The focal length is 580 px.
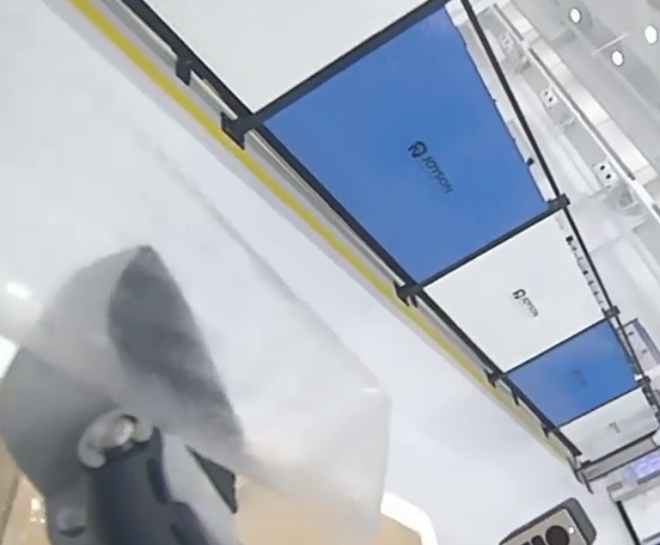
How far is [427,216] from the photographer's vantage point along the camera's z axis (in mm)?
3143

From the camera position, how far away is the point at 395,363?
115.19 inches

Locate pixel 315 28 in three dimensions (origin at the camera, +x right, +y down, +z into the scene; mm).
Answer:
(-62, -989, 2332)

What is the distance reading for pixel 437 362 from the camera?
11.716 ft

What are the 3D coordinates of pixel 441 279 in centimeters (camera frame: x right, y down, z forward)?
(69.7, 3.9, 353.7)

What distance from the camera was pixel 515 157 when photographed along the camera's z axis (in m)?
2.91

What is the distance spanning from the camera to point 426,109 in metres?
2.65

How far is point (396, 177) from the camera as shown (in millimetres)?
2922

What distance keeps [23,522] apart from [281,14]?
2.35 metres

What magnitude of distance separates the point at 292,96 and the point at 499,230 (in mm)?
1475

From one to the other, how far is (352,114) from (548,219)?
56.04 inches

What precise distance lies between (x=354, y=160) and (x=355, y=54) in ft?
1.79

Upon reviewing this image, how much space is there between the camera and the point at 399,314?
336.2cm

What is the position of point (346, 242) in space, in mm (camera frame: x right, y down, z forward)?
(94, -170, 3187)

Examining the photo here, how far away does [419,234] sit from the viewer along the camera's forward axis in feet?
10.63

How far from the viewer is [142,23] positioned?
7.454 ft

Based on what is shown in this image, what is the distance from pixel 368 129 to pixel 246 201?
0.69 metres
